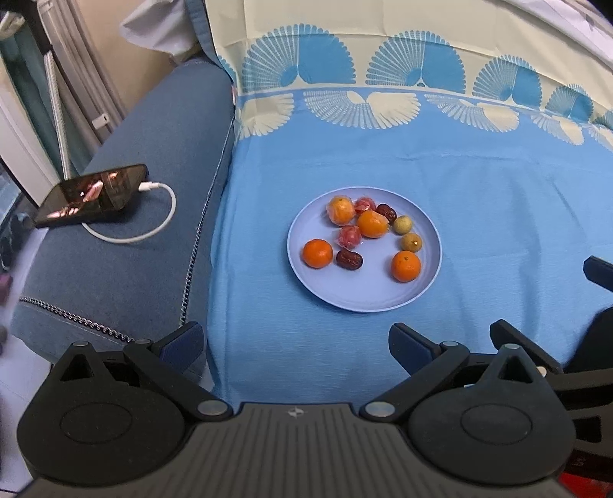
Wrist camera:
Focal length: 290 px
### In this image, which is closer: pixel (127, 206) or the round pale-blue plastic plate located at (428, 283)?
Pixel (127, 206).

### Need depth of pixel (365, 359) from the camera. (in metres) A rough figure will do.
Its depth is about 0.29 metres.

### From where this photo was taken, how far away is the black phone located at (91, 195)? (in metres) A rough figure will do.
Looks like 0.25 metres.

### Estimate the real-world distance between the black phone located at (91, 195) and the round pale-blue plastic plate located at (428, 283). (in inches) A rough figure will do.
roughly 16 inches

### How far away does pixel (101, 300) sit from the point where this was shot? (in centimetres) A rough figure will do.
Roughly 21 centimetres.

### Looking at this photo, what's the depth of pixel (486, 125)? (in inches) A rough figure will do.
Pixel (486, 125) sits about 20 inches away.

